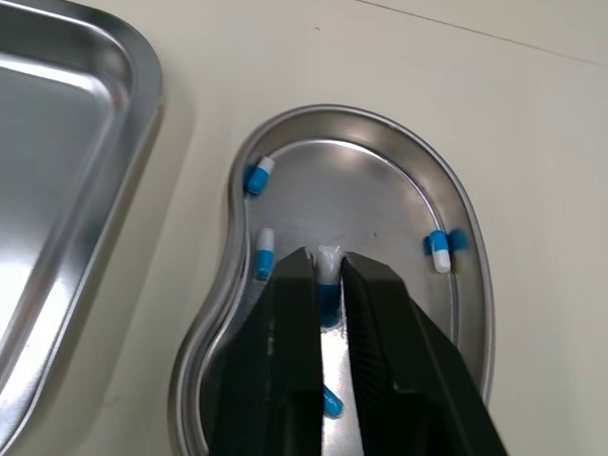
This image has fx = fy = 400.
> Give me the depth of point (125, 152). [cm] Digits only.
16.7
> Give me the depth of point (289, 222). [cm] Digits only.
18.6
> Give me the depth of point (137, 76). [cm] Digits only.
18.7
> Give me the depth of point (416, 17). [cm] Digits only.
27.6
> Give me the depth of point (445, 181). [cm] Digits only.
19.9
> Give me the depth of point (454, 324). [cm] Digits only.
18.0
